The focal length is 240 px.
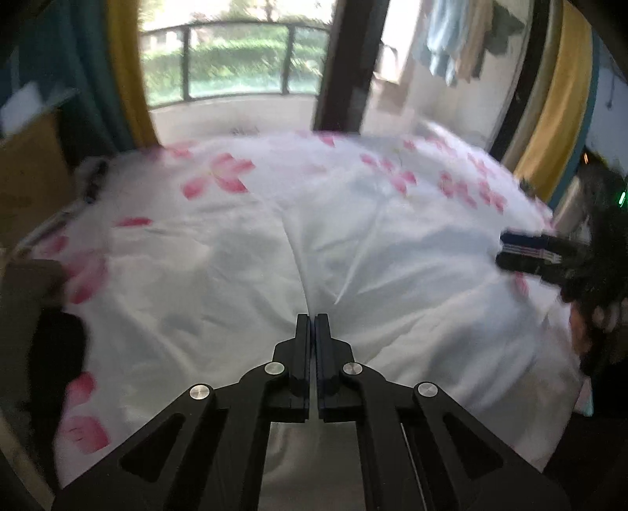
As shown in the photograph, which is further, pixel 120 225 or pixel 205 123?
pixel 205 123

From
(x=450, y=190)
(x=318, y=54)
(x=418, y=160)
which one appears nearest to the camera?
(x=450, y=190)

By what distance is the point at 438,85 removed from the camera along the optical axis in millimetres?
1617

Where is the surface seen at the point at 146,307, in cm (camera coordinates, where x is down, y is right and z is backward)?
(3.7, -12.5, -15.1)

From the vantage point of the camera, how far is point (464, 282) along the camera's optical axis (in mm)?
210

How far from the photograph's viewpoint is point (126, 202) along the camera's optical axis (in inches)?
8.65

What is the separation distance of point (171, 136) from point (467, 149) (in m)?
1.656

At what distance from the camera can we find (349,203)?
271mm

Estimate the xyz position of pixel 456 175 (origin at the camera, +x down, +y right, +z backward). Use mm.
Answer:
(-168, 296, -408)

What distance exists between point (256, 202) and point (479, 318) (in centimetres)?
25.0

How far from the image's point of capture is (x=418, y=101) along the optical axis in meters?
1.763

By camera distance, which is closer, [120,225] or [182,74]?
[120,225]

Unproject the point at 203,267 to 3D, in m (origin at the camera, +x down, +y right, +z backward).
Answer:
(0.008, -0.087, -0.184)

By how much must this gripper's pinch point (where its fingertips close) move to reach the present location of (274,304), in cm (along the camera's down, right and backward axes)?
(-0.2, -2.6, -4.0)

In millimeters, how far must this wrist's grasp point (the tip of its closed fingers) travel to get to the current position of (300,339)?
24

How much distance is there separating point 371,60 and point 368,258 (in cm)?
44.1

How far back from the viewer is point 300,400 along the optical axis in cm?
7.4

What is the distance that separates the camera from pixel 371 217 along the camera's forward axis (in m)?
0.257

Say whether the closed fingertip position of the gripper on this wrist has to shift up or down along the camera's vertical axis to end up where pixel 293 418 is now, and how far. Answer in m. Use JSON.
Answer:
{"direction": "down", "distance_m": 0.021}

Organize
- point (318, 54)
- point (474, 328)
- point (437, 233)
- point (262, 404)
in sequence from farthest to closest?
point (318, 54) → point (437, 233) → point (474, 328) → point (262, 404)

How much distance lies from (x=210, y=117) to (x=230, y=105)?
0.509 feet

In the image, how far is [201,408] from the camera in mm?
60

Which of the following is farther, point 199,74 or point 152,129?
point 199,74

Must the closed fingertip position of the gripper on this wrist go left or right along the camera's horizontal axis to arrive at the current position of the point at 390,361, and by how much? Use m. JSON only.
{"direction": "right", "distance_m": 0.053}

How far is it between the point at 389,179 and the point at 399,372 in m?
0.285

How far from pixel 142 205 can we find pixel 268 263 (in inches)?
6.67

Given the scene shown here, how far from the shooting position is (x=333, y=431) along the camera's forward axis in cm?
11.6
